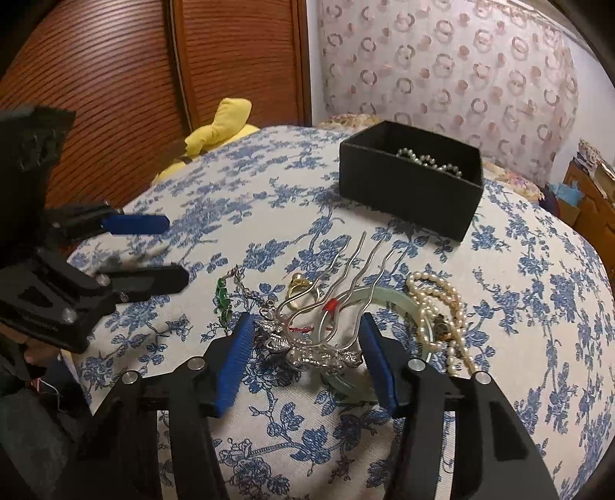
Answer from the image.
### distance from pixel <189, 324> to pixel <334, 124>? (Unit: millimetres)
Roughly 1317 mm.

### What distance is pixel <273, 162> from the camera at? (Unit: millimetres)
Roughly 295 mm.

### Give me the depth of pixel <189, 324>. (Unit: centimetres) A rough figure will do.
Roughly 14 cm.

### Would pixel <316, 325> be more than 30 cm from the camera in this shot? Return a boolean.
False

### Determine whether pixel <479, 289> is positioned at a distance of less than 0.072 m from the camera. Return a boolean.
False

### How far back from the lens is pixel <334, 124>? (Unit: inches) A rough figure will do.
Roughly 46 in.

